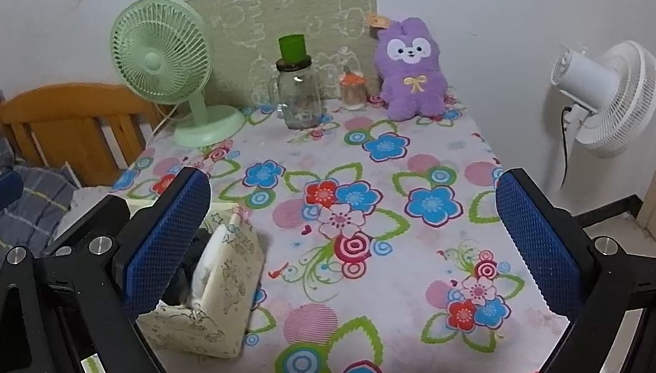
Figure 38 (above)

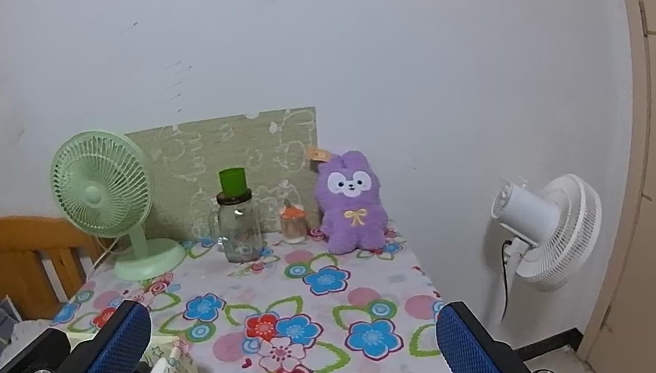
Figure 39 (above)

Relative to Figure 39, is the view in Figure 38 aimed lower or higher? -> lower
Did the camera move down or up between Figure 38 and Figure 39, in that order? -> up
